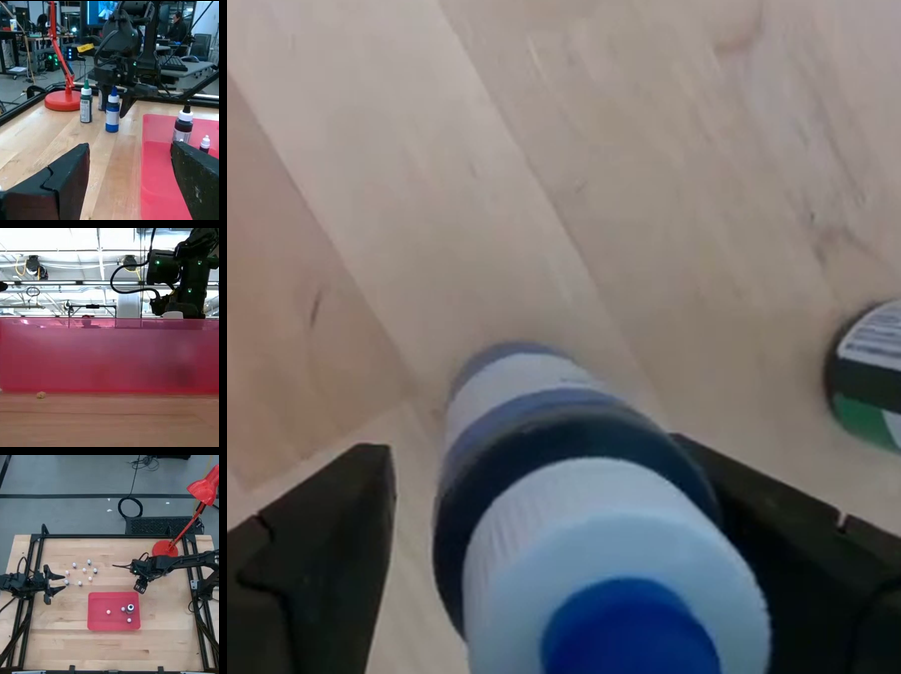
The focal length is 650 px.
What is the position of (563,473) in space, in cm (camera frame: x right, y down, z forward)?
(0.0, 1.4, 6.5)

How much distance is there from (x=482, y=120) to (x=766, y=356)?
8.1 centimetres

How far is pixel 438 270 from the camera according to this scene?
13.9 cm

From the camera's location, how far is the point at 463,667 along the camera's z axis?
14.8 cm

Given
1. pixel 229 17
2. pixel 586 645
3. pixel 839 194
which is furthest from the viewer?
pixel 839 194

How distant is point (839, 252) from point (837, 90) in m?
0.034

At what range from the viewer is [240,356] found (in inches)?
5.26

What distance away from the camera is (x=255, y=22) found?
12.8 cm

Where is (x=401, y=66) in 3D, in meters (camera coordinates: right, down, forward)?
(-0.035, -0.057, 0.134)

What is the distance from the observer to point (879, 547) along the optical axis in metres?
0.072

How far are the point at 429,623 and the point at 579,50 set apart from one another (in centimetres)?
13.2

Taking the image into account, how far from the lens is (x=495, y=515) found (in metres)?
0.063

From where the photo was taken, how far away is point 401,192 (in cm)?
13.6

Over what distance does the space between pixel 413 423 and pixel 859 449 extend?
0.102 meters

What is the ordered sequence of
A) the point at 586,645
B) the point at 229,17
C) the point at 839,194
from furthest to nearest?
1. the point at 839,194
2. the point at 229,17
3. the point at 586,645

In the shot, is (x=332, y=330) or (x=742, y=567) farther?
(x=332, y=330)

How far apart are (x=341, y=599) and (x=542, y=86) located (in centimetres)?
11.0

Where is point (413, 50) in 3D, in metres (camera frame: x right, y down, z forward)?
(-0.032, -0.061, 0.134)

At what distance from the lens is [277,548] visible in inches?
2.38

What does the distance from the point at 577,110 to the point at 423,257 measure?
45 millimetres

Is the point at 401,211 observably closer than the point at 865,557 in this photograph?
No

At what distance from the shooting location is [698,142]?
0.477 feet
